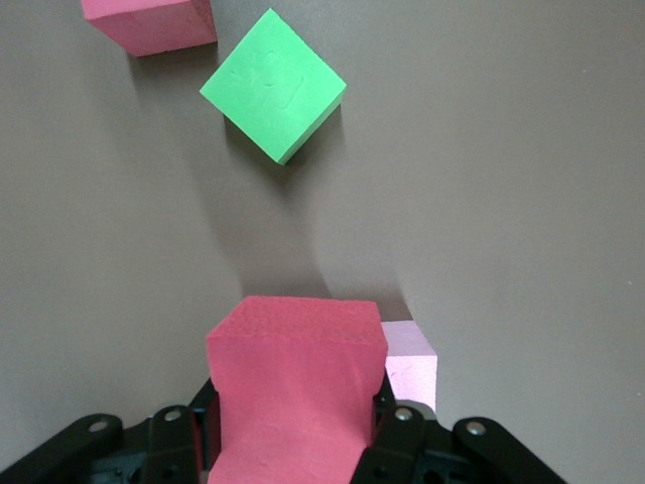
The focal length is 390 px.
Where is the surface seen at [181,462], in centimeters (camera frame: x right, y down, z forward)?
(-3.3, 4.9, 8.8)

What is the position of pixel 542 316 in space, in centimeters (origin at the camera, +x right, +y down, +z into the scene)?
(17.8, 5.7, 31.8)

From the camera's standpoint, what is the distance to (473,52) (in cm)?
28.1

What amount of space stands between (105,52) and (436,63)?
235 millimetres

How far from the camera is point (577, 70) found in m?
0.286

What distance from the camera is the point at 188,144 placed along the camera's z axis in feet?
0.932

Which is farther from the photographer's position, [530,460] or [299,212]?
[299,212]

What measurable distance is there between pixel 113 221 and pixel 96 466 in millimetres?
229

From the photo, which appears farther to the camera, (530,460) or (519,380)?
(519,380)

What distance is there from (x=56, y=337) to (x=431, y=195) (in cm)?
31.3

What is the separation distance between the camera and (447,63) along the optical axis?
28.1 cm

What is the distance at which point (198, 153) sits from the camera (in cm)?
28.5

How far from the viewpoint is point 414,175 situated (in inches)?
11.59

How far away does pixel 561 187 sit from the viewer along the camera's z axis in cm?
30.0

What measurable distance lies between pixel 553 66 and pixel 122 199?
1.094 ft

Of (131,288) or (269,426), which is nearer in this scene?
(269,426)

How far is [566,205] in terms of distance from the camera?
0.303 meters
